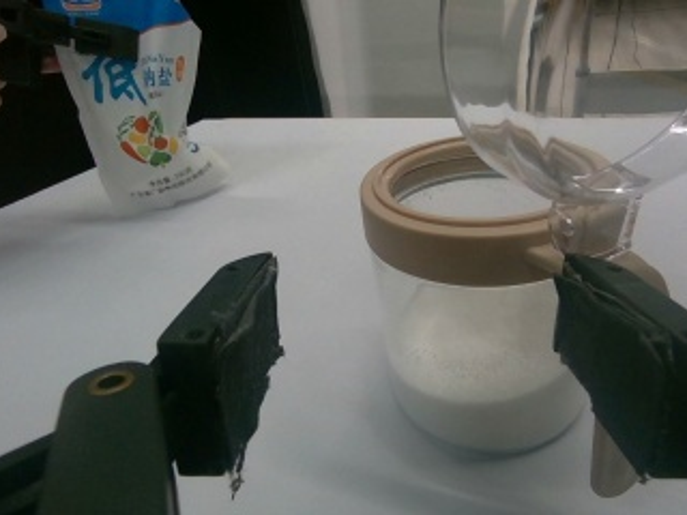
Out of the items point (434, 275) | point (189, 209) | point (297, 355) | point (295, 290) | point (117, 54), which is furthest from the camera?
point (189, 209)

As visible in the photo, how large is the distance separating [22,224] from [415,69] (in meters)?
1.59

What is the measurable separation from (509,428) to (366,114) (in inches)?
74.73

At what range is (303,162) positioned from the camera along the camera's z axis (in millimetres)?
459

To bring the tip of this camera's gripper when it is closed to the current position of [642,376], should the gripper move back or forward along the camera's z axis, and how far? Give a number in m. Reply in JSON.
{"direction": "back", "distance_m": 0.044}

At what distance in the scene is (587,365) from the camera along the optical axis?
3.27 inches

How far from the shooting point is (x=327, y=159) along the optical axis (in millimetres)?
454

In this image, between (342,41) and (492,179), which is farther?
(342,41)

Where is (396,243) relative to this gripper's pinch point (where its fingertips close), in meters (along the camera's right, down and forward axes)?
(-0.002, -0.010, 0.020)

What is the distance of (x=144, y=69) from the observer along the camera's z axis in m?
0.35

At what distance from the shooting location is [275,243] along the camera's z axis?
12.90 inches

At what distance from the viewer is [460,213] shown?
179mm

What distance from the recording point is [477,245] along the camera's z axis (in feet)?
0.38

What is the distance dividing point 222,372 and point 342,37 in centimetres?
193.0

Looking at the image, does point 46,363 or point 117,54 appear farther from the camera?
point 117,54

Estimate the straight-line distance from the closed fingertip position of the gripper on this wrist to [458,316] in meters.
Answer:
0.03

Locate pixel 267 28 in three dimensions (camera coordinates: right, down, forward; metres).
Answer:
(-0.242, -0.735, 1.514)

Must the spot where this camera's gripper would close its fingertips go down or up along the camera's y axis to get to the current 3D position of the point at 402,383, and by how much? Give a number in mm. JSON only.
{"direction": "down", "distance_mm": 41}

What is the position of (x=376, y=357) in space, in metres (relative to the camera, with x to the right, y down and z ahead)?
(0.016, 0.047, 0.218)

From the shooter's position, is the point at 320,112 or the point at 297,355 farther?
the point at 320,112

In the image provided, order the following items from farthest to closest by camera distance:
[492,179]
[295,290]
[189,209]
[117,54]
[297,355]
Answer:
[189,209] → [117,54] → [295,290] → [297,355] → [492,179]

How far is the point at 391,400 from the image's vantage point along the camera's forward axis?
0.20 m

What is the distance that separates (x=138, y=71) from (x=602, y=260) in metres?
0.36

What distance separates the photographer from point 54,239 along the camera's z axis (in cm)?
38.7

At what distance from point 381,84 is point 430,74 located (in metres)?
0.21

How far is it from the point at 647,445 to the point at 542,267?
2.18 inches

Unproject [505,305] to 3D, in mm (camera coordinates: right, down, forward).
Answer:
(44, 13, 125)
